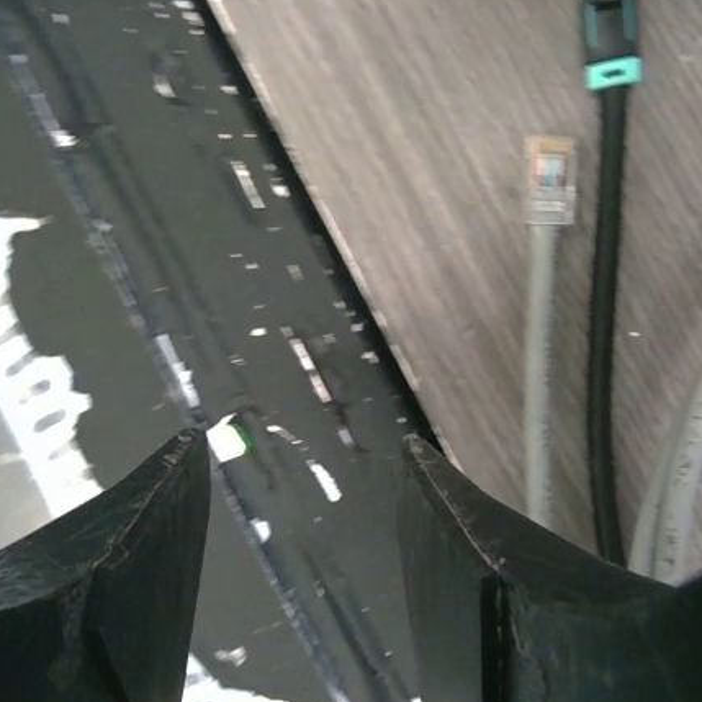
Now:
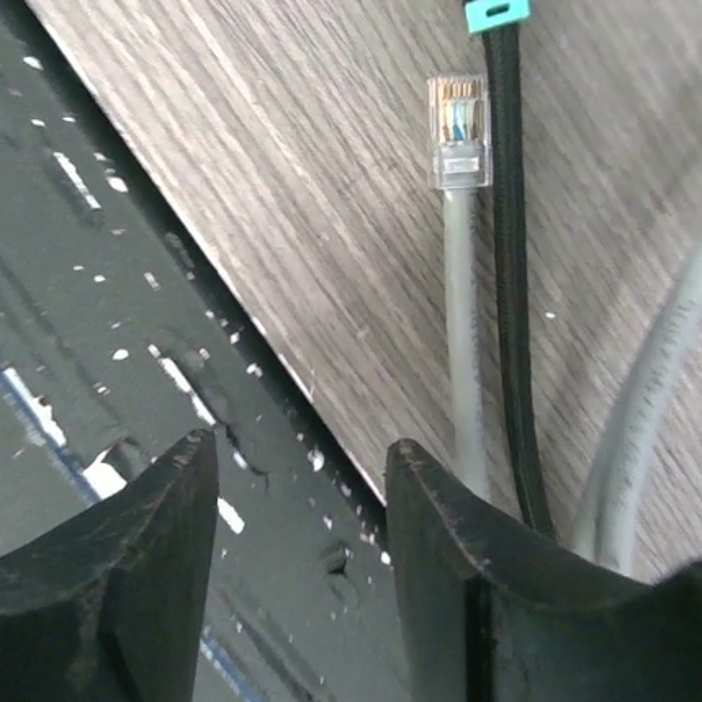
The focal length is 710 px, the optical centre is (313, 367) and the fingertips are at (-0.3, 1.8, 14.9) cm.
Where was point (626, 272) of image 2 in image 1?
out of view
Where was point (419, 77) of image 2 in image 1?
[541, 126]
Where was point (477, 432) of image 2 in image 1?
[542, 433]
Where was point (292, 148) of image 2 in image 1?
[429, 173]
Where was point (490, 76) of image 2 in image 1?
[602, 125]
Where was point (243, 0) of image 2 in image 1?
[405, 55]
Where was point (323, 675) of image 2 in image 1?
[389, 649]
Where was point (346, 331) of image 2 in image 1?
[453, 331]
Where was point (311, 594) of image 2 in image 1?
[390, 568]
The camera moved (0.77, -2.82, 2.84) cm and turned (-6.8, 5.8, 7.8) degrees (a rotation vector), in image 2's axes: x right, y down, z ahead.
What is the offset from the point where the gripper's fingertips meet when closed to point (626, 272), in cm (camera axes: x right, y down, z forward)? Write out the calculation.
In image 1: out of view, so can't triangulate
Depth by eye ≈ 14.9 cm
Right of the camera = (x - centre x) · depth / focal length = (626 - 313) · 14.9 / 710 = 6.6 cm
Down from the camera = (y - centre y) · depth / focal length = (272 - 367) · 14.9 / 710 = -2.0 cm
Offset = (right, down, depth) - fingertips = (6.6, -2.0, 14.9) - (-0.3, 1.8, 14.9) = (6.9, -3.8, 0.0) cm
If I closed now, would that point be between the fingertips? no
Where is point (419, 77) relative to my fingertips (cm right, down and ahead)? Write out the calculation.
In image 1: (541, 126)
Lens distortion: small
With the camera's turn undone = (541, 126) rotated by (6.8, -5.8, -7.8) degrees = (432, 10)
Shift in y = 10 - 77 = -67 px
Pixels from centre = 10 - 367 = -357 px
Depth = (focal length · move down - pixels from centre · move ahead) / shift = (710 · (-2.82) - (-357) · 2.84) / (-67) = (-2002.2 - (-1013.88)) / (-67) = -988.32 / (-67) = 14.8 cm
Right of the camera = (x - centre x) · depth / focal length = (419 - 313) · 14.8 / 710 = 2.2 cm
Down from the camera = (y - centre y) · depth / focal length = (77 - 367) · 14.8 / 710 = -6.0 cm
Offset = (right, down, depth) - fingertips = (2.2, -6.0, 14.8) - (-0.3, 1.8, 14.9) = (2.5, -7.8, -0.1) cm
If I closed now, would that point be between the fingertips? no
